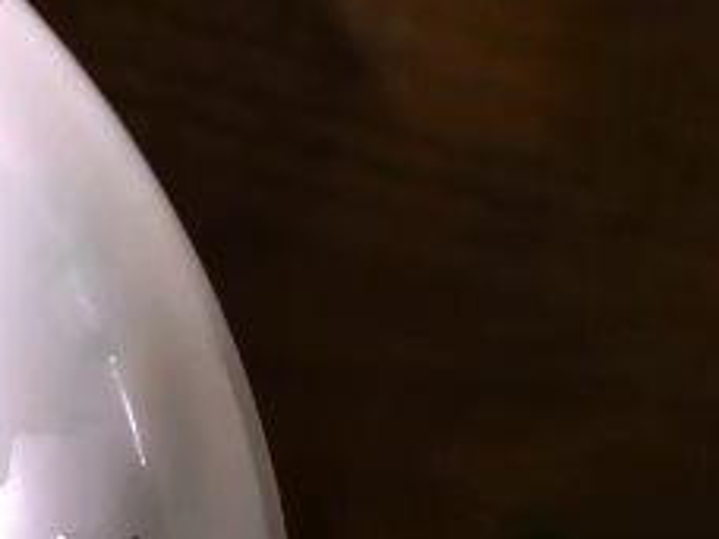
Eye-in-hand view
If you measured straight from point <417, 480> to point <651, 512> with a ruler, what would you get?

0.038 meters.

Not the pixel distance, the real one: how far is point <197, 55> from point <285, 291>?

0.037 meters.

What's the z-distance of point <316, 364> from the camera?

0.152 meters.

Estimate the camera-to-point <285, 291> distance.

0.151 meters.

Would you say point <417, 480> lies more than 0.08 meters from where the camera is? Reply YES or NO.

YES.

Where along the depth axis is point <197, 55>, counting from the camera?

0.150 meters.

